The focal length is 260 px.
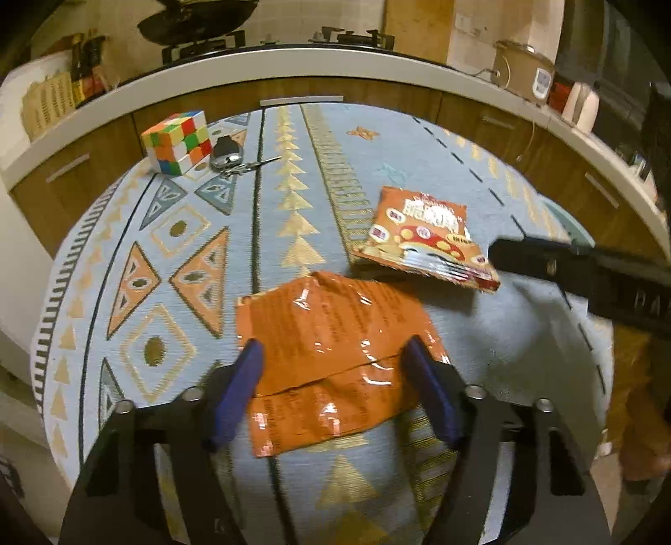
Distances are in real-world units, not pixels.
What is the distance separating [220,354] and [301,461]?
0.068 meters

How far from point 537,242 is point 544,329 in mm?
83

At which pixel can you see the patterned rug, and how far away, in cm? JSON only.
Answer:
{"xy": [294, 176], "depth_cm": 22.0}

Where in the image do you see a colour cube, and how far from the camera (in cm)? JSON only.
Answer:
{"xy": [176, 141], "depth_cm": 19.8}

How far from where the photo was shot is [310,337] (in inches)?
4.70

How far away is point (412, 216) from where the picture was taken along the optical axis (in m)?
0.185

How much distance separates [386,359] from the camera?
0.376 feet

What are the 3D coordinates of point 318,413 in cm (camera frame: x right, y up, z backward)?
(-0.8, -6.0, -10.3)

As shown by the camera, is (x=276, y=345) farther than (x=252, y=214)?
No

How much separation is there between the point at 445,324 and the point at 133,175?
366mm

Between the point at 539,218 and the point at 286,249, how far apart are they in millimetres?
266

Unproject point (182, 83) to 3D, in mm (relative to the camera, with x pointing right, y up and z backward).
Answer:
(-235, 298, -257)

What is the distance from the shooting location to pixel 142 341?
0.121m

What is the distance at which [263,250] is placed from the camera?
0.165m

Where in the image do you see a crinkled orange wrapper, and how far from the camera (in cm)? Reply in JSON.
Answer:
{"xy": [336, 356], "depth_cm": 11.4}

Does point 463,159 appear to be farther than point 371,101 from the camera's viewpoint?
No

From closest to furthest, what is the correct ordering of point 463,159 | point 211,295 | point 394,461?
point 394,461 → point 211,295 → point 463,159

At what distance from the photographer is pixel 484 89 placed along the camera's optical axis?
38.9 centimetres

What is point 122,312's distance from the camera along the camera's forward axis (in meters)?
0.130

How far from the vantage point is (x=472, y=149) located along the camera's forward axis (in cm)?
29.9
